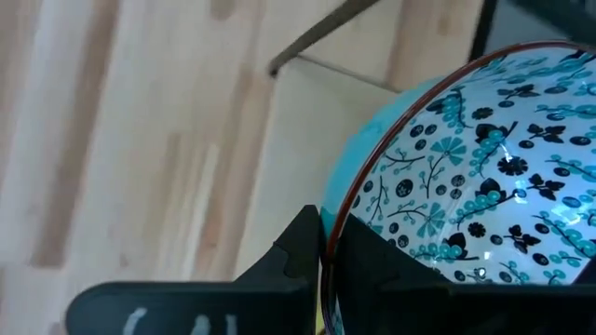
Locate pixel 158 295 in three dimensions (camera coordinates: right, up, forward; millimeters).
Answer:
(-16, -14, 34)

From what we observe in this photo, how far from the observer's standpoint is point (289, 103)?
0.659 feet

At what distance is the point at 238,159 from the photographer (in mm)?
240

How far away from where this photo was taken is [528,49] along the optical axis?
86mm

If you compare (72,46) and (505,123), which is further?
(72,46)

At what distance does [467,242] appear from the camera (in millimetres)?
144

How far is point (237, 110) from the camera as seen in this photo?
0.770 ft

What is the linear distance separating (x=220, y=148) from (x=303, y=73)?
87 millimetres

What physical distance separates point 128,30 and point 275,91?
0.109 metres

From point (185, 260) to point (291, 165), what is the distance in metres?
0.117

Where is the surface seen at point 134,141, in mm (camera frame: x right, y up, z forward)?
(-118, 21, 215)

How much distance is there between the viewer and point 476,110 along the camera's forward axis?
0.123 meters

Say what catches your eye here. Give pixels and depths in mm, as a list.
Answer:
- patterned bowl (484, 167): 138 mm

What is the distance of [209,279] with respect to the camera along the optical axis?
0.247m

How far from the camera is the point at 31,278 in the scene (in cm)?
20.6

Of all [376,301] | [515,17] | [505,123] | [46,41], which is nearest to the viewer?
[376,301]

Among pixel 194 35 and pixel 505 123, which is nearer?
pixel 505 123

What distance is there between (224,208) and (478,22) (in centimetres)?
30.7
